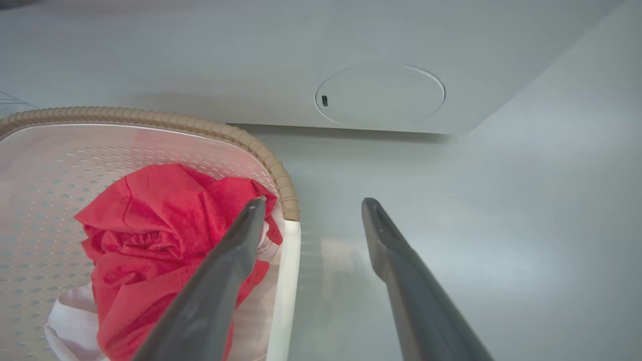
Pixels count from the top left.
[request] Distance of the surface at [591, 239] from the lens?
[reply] 241 millimetres
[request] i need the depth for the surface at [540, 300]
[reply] 236 millimetres
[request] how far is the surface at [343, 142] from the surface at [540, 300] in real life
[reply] 263 millimetres
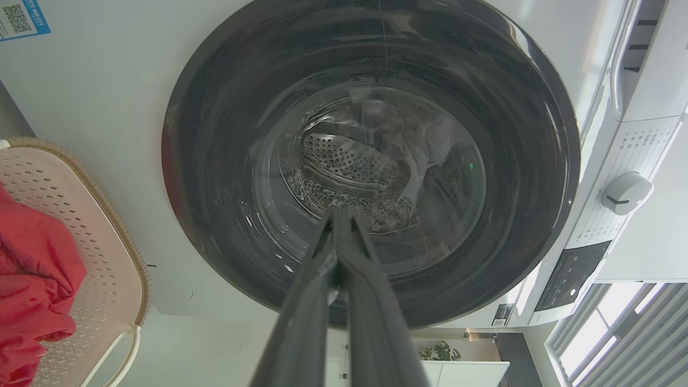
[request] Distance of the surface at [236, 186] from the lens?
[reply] 363 millimetres
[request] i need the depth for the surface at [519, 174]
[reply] 310 millimetres
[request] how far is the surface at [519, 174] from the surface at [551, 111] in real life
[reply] 67 millimetres
